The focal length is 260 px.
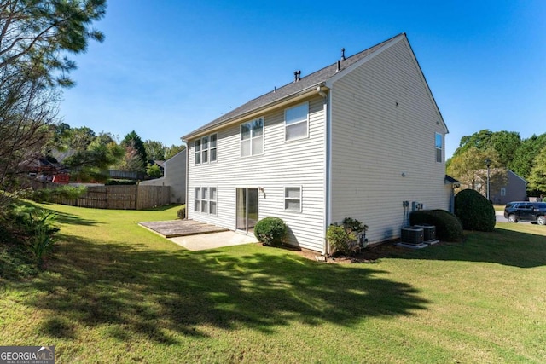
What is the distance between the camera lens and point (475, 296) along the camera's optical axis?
5059mm

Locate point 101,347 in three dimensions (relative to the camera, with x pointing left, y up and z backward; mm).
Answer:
(2000, -1935, -2994)

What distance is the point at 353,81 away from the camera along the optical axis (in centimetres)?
871

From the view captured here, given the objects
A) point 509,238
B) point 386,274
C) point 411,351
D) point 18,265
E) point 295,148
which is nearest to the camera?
point 411,351

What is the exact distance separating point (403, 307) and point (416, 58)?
1104cm

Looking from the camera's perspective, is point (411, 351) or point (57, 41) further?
point (57, 41)

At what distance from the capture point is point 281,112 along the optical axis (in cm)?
957

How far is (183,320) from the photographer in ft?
12.0

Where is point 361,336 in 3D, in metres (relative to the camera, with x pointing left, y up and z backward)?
(-1.19, -2.09, -3.46)

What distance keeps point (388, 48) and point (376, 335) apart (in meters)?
10.2

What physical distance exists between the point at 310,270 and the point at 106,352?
4555mm

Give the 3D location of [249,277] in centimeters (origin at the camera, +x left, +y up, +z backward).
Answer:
(54, -219, -586)

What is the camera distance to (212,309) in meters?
4.12

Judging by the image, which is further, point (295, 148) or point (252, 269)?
point (295, 148)

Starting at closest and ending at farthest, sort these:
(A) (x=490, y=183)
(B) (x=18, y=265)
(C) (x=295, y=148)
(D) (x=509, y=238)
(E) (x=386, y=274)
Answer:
(B) (x=18, y=265), (E) (x=386, y=274), (C) (x=295, y=148), (D) (x=509, y=238), (A) (x=490, y=183)

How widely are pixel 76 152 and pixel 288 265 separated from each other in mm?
6296

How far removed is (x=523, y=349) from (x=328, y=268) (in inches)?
150

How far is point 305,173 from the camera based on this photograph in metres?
8.53

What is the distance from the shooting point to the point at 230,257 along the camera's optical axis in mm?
7621

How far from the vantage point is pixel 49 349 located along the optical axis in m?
2.92

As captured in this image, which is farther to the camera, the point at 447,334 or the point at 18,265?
the point at 18,265

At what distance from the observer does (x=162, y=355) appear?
2.91m

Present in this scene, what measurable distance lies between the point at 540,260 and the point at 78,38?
14796 millimetres
